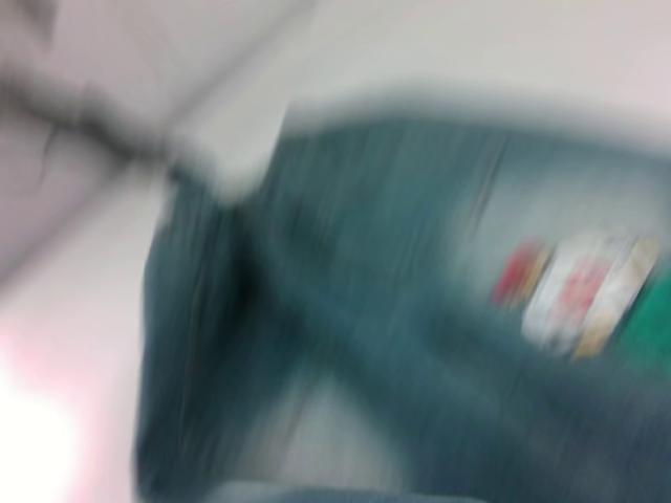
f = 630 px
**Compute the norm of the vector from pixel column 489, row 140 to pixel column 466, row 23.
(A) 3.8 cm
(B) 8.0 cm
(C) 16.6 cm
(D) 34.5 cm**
(C)

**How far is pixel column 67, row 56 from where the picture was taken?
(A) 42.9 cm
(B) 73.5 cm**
(B)

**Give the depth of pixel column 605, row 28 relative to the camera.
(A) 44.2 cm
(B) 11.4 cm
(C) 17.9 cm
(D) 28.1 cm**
(A)

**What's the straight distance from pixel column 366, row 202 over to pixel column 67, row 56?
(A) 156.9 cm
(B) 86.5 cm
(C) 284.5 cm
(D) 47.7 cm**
(D)

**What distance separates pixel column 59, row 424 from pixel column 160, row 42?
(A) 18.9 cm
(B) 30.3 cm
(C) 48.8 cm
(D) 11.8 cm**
(C)

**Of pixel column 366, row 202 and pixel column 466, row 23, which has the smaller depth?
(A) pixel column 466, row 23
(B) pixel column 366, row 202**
(B)

